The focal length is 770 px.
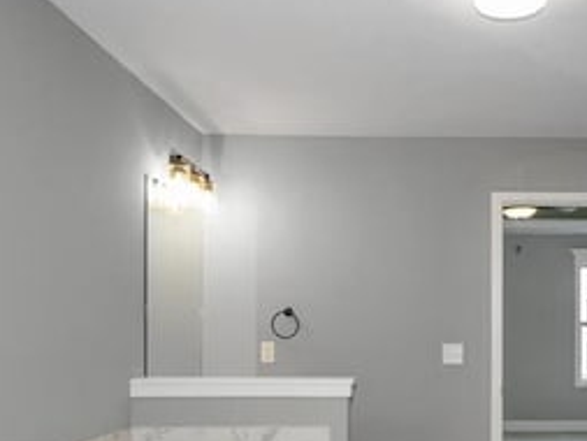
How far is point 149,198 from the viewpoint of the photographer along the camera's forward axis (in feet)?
12.6

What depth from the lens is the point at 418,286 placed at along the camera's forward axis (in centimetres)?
449

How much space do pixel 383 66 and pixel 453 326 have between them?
1.73 m

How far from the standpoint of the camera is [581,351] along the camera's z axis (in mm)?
8715

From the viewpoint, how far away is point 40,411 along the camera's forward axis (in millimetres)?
2767

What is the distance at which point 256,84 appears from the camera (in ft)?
12.3

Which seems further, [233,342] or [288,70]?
[233,342]

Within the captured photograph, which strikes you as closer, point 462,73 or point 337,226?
point 462,73

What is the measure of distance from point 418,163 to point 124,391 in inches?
84.7

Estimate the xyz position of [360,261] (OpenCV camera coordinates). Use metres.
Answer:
(0.41, 0.24, 4.57)

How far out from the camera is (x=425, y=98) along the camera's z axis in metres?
3.84

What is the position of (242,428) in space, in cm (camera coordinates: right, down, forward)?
(-20, 86, 322)

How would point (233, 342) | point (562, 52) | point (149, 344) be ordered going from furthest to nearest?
1. point (233, 342)
2. point (149, 344)
3. point (562, 52)

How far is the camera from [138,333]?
143 inches

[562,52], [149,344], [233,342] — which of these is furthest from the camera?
[233,342]

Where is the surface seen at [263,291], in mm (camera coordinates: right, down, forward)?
(-159, 424, 4632)

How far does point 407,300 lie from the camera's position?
177 inches

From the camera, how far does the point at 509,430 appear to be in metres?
8.62

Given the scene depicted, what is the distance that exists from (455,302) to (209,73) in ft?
6.20

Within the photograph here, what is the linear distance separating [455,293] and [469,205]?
1.74 feet

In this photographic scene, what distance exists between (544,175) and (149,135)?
7.27ft

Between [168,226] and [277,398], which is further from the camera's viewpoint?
[168,226]

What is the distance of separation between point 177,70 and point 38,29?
2.67 feet
